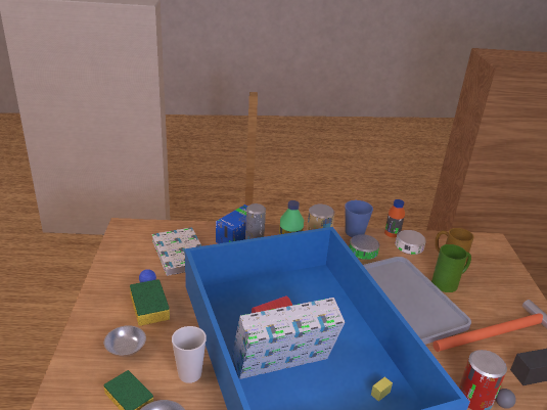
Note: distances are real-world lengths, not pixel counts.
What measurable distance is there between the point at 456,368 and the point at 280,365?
399 millimetres

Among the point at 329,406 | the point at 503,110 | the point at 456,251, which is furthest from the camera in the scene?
the point at 503,110

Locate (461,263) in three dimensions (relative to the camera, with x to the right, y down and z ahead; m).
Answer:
(0.482, 0.150, 1.418)

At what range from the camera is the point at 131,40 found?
2176mm

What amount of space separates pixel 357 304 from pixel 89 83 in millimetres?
1496

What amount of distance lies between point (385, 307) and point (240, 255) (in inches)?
15.41

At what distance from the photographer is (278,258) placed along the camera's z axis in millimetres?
1462

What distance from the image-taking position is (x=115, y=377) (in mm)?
1123

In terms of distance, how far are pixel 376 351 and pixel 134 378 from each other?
1.763ft

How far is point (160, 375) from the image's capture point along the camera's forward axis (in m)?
1.168

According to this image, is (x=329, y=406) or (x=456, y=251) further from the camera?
(x=456, y=251)

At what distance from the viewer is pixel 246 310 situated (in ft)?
4.443

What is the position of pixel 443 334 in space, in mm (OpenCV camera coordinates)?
(402, 307, 1306)

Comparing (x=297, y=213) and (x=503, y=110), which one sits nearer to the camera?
(x=297, y=213)

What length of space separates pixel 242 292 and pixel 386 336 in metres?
0.378

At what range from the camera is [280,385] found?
1.160 metres

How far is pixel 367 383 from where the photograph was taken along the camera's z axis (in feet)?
3.866

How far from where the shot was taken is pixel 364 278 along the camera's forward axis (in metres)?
1.321

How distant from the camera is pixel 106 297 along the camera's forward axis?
1.370m

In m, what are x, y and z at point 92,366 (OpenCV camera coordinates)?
(-0.385, 0.344, 1.178)

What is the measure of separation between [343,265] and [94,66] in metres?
1.390

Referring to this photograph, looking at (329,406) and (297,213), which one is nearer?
(329,406)

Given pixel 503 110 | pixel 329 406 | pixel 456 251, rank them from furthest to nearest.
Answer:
pixel 503 110 > pixel 456 251 > pixel 329 406
